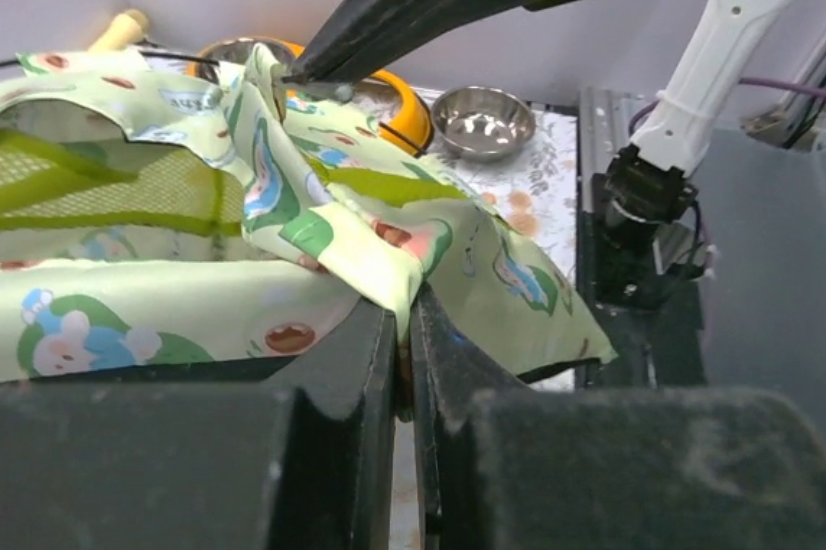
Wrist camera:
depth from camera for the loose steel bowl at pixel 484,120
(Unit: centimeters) The loose steel bowl at pixel 484,120 sits about 79.8 centimeters away.
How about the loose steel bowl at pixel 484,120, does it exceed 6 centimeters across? yep
